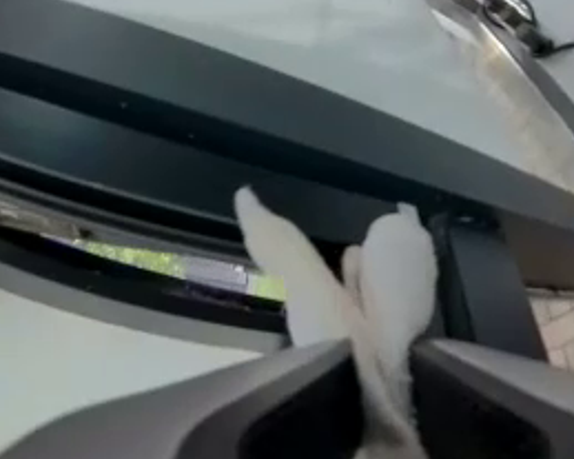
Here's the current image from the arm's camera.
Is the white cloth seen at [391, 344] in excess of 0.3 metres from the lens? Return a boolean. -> False
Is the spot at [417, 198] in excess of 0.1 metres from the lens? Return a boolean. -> True
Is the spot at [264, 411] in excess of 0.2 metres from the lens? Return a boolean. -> False
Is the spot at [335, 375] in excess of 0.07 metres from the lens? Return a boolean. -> True
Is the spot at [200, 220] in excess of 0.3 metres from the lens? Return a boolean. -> False
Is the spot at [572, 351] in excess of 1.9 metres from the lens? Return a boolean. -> False
